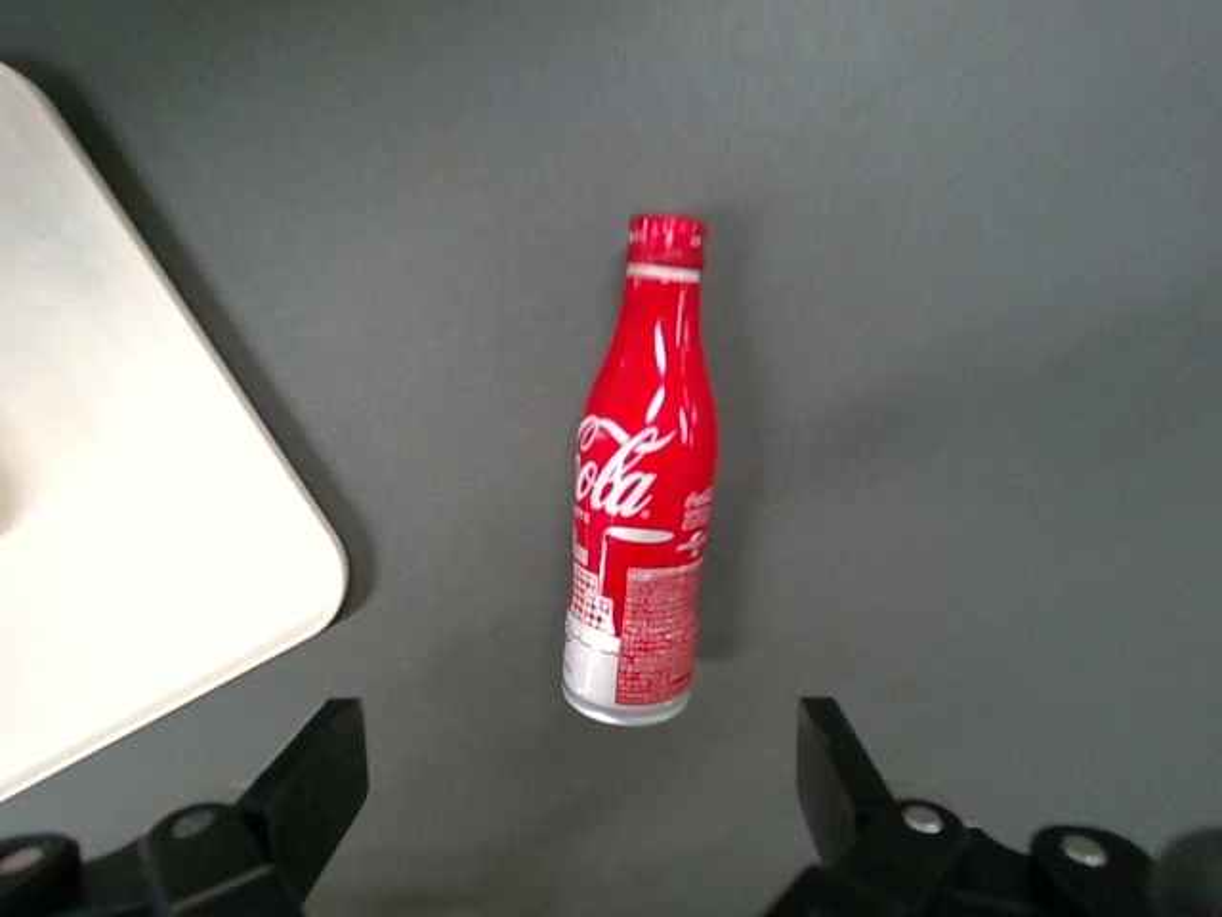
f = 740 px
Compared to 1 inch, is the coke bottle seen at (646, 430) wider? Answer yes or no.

Yes.

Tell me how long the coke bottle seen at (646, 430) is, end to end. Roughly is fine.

My estimate is 7 inches.

